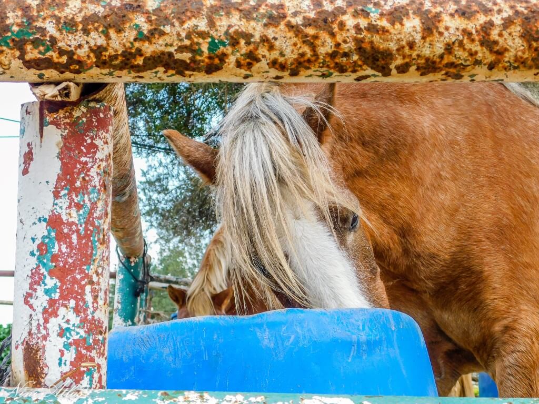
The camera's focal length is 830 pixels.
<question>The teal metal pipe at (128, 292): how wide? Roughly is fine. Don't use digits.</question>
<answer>nine centimetres</answer>
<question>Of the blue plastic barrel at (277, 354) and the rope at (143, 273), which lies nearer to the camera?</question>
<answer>the blue plastic barrel</answer>
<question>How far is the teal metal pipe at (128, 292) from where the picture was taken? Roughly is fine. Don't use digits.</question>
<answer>two hundred fifty-four centimetres</answer>
